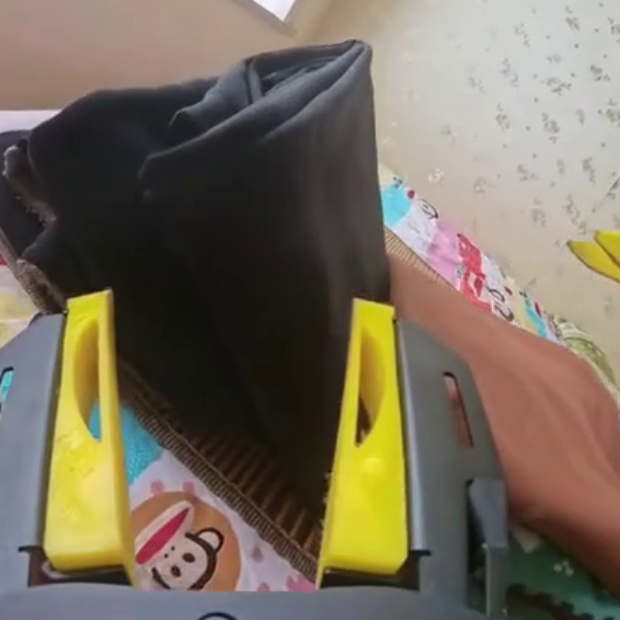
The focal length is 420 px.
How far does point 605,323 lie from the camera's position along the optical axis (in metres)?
2.049

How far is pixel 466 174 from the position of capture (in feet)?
6.969

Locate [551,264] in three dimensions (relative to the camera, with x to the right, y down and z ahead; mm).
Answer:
(1292, -233, 2090)

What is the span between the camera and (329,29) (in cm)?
209.9

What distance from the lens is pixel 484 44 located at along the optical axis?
6.189ft

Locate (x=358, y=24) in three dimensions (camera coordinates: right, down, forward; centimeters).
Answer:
(31.9, -156.0, 204.9)

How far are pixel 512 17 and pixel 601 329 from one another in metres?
1.689

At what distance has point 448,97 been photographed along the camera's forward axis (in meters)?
2.039

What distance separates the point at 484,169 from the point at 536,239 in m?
0.447

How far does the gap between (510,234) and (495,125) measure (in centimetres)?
56.5

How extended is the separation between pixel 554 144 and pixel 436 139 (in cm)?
62.5

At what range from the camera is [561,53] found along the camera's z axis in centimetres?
176.6

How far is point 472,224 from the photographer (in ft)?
7.170

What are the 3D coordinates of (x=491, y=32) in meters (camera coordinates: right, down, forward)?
(0.994, -1.412, 1.853)

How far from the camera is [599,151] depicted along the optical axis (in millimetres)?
1850

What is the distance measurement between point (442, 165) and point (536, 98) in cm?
62.0

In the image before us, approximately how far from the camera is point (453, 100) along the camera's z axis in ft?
6.685
